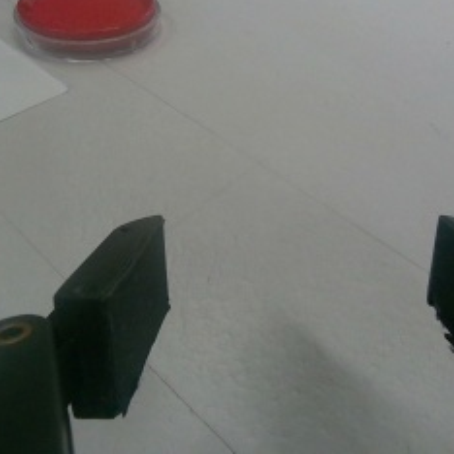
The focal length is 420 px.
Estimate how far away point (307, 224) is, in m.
0.167
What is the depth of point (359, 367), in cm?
13.1
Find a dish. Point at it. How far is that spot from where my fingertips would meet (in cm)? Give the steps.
Where the fingertips would meet: pixel (294, 252), depth ≈ 11.2 cm
Dish: pixel (86, 16), depth ≈ 23.1 cm
Ahead = object depth - fingertip depth = 23.1 - 11.2 = 11.9 cm
Right of the fingertips ≈ -10.5 cm
Down from the fingertips ≈ -12.2 cm
Total distance = sqrt(ahead^2 + right^2 + down^2) = sqrt(11.9^2 + (-10.5)^2 + (-12.2)^2) = 20.0 cm
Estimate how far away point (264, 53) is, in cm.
24.8
